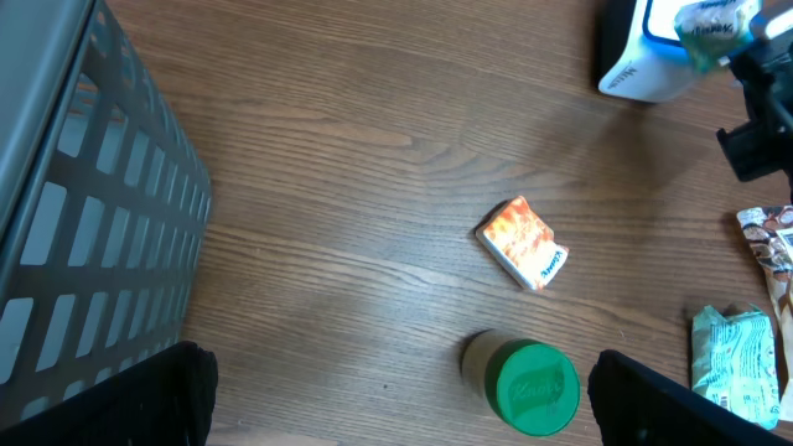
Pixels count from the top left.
direction to move the grey basket at (x=105, y=197) to reach the packet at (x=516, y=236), left or right: right
the depth move for the packet to reach the grey basket at (x=105, y=197), relative to the camera, is closer
